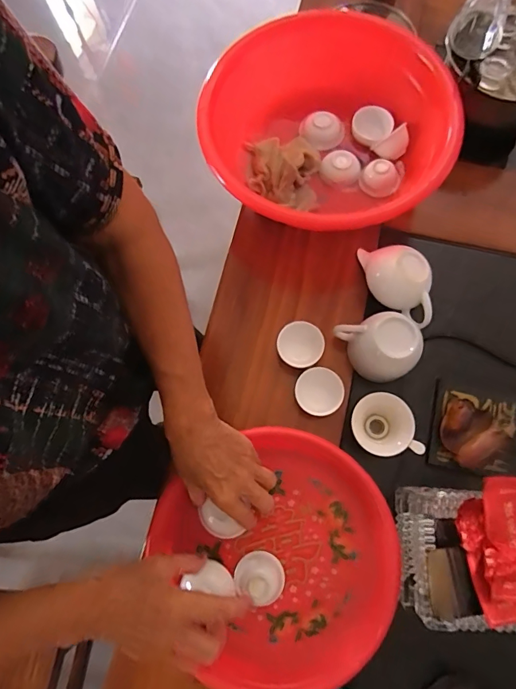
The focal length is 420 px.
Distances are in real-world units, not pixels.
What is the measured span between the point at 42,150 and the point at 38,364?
0.134 meters

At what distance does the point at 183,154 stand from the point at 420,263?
4.064 feet

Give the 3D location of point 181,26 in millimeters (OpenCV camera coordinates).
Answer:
(-300, -1247, 1687)

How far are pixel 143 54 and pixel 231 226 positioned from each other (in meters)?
0.681

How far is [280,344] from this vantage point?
0.502m

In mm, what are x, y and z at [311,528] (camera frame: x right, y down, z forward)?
(59, 202, 457)

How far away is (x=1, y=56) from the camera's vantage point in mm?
210

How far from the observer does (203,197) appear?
1.481 metres

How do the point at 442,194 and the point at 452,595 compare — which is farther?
the point at 442,194

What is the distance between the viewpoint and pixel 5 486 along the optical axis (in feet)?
0.869

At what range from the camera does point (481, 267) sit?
541mm

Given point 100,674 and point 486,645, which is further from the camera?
point 100,674

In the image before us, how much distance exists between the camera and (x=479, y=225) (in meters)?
0.580

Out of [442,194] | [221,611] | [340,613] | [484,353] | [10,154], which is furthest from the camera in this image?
[442,194]

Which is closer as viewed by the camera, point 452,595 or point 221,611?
point 221,611

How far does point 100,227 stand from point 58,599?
28.6cm

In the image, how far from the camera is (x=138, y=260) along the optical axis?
34.7cm

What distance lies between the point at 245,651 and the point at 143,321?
13.67 inches

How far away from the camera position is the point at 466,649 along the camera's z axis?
446 millimetres

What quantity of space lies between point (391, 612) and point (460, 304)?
0.360 meters

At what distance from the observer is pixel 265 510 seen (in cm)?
41.0

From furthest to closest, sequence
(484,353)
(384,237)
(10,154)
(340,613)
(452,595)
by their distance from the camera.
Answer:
(384,237) → (484,353) → (340,613) → (452,595) → (10,154)

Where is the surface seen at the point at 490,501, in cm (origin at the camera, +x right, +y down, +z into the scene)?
(22.2, 15.0, 39.8)
